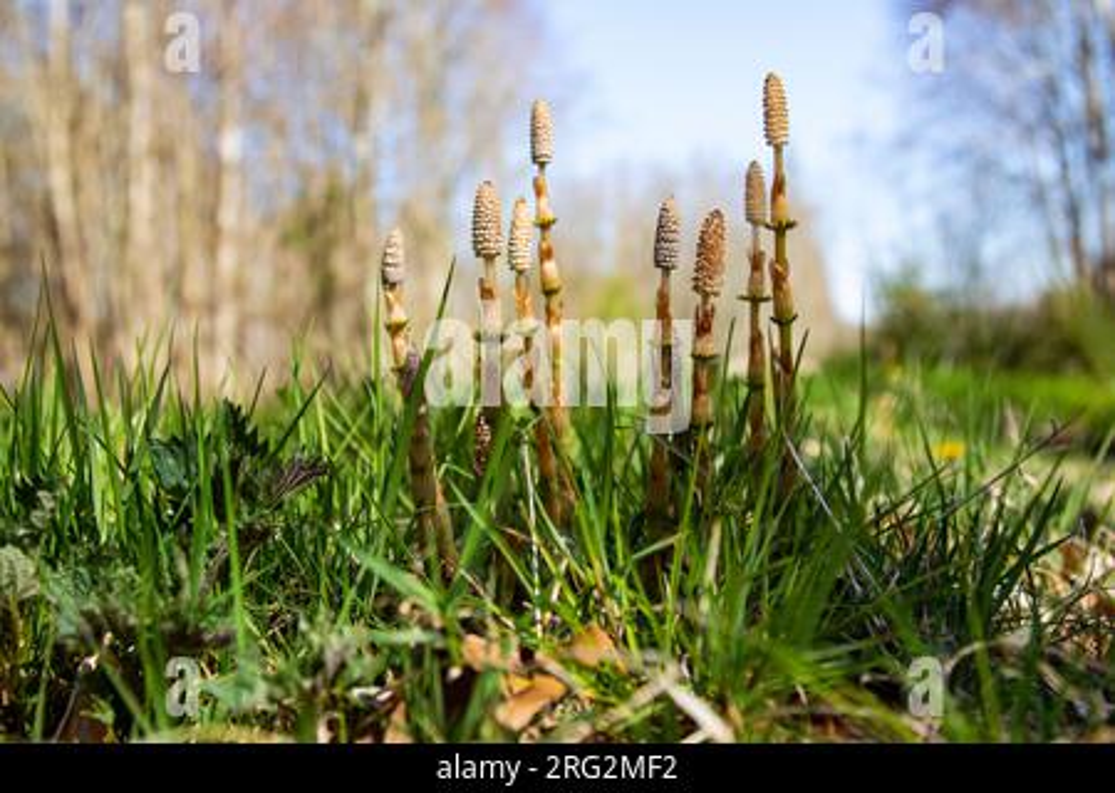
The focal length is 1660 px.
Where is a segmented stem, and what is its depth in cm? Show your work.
Location: (422, 432)
Opposite edges: (392, 231), (444, 578)
Size in the image = sqrt((444 - 392)^2 + (578 - 231)^2) = 351 px
Real size ≈ 15.0 cm
Depth = focal length * real size / size in the image = 1660 * 15.0 / 351 = 70.9 cm
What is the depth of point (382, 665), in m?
0.69
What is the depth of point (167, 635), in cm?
65.8
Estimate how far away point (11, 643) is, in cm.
70.6
